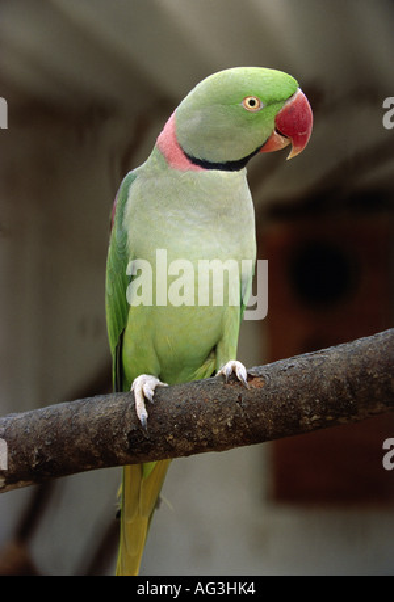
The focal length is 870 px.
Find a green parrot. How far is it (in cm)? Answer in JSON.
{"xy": [188, 240], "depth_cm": 62.1}
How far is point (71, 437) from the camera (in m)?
0.579
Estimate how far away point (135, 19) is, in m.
0.762
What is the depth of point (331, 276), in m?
0.787
